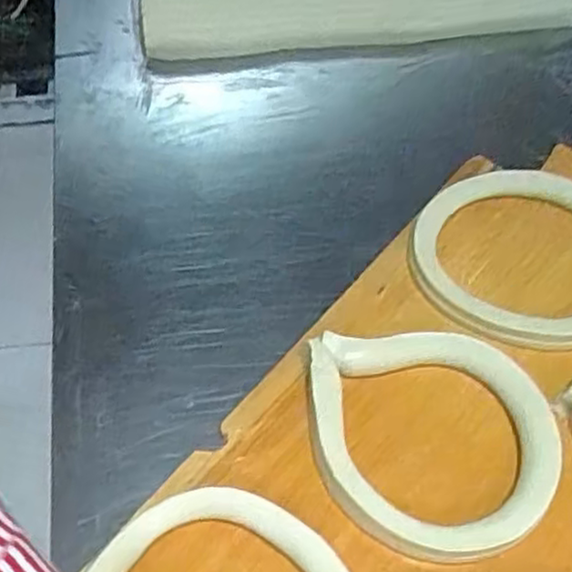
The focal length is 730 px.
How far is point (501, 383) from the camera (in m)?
0.46
